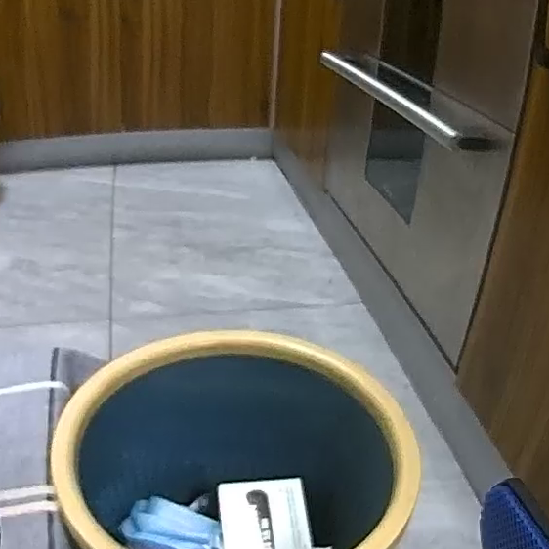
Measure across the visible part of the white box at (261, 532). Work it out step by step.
Real size ≈ 7.1 cm
Opposite edges: (223, 536), (309, 528)
Apparent size = √((309 - 223)² + (536 - 528)²) = 86 px
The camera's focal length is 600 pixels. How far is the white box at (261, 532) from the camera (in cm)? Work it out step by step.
Depth = focal length × real size / apparent size = 600 × 7.1 / 86 = 49.5 cm
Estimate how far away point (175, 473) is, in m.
0.552
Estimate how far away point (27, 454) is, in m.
0.429
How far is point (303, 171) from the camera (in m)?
1.357
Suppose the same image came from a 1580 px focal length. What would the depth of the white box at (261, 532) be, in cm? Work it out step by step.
Depth = focal length × real size / apparent size = 1580 × 7.1 / 86 = 130.4 cm
